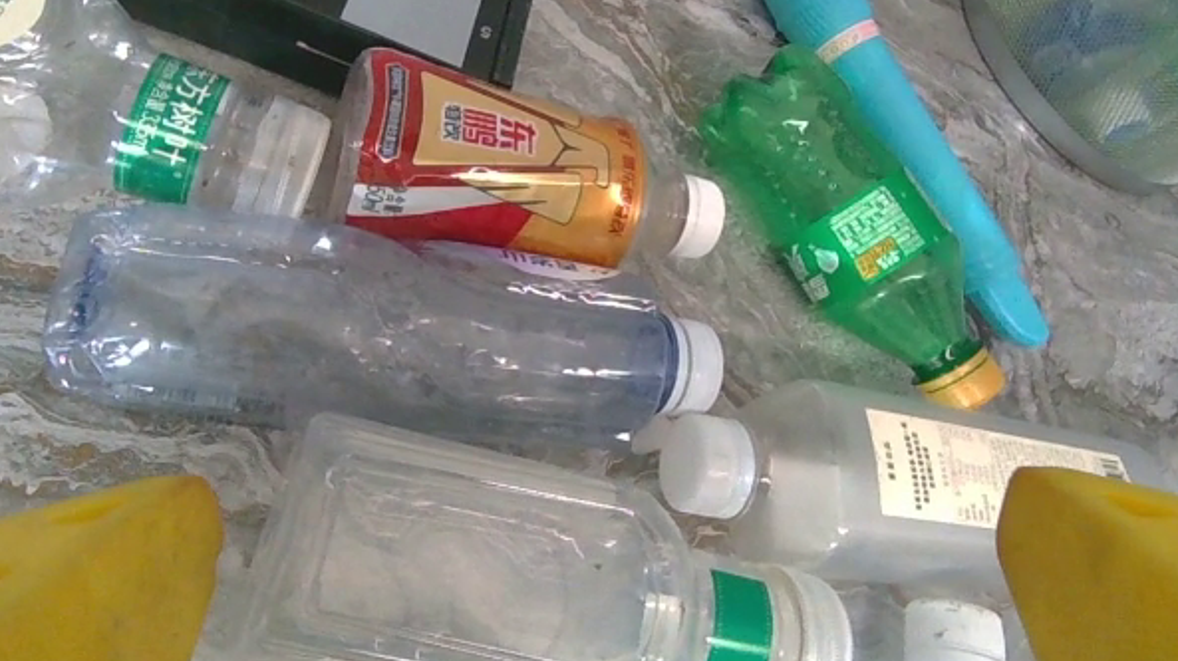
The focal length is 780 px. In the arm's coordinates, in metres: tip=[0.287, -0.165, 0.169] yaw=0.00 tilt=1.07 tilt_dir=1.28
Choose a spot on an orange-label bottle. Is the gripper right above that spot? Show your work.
Orange-label bottle: pixel (497, 183)
Where the gripper would land: (400, 594)
Gap right in the picture ≈ 0.014 m
Gap up in the picture ≈ 0.109 m
Picture right, in the arm's axes = (cos(yaw), sin(yaw)) = (cos(0.00), sin(0.00)) = (1.000, 0.000)
Picture up, in the arm's axes = (-sin(yaw), cos(yaw)) = (0.000, 1.000)
Move = gap right * picture right + gap up * picture up = 0.014 * (1.000, 0.000) + 0.109 * (0.000, 1.000) = (0.014, 0.109) m
New position = tip + move = (0.287, -0.165) + (0.014, 0.109) = (0.301, -0.056) m
Length of the move = sqrt(0.014^2 + 0.109^2) = 0.110 m
Lined up (within 0.02 m)? 0.110 >= 0.02, so no
